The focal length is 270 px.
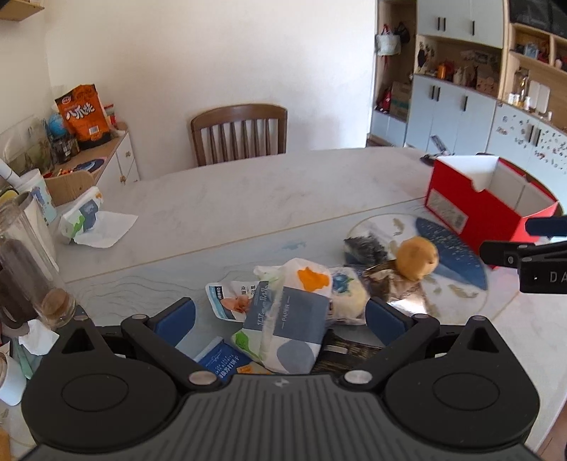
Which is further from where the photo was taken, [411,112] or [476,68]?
[411,112]

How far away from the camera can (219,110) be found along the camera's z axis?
1043mm

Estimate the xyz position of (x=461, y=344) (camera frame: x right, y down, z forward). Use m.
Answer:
(0.059, 0.035, 0.067)

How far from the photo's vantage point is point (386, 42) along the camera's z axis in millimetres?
2204

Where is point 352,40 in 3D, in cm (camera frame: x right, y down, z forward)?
(36.8, -102.3, 106.3)

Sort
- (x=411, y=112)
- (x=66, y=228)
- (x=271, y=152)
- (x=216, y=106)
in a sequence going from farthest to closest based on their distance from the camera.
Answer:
(x=411, y=112) → (x=271, y=152) → (x=216, y=106) → (x=66, y=228)

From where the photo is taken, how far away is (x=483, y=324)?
0.238 feet

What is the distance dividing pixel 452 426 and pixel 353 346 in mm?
208

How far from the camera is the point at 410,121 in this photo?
2.359 metres

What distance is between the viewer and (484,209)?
0.336m

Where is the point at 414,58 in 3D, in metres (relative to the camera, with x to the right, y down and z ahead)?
(1.359, -1.837, 2.013)

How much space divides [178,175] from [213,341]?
1.473 ft

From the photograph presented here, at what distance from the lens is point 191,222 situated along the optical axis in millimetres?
437

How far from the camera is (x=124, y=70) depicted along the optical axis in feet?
2.622

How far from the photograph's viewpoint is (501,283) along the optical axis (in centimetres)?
31.3

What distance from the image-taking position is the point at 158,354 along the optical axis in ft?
0.222

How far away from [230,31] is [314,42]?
0.412 m

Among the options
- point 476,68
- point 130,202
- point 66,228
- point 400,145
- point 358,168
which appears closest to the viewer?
point 66,228

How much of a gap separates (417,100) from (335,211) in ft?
8.191

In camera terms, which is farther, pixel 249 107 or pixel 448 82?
pixel 448 82

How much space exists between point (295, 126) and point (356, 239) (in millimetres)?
1081

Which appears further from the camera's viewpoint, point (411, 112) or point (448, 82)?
point (411, 112)

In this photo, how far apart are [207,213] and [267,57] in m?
0.955
